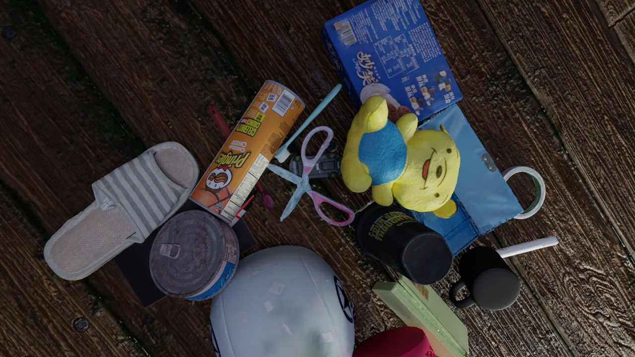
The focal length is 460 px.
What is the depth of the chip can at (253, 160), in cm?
69.7
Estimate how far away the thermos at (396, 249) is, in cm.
68.6
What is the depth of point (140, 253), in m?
0.737
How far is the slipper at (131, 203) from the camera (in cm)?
69.8
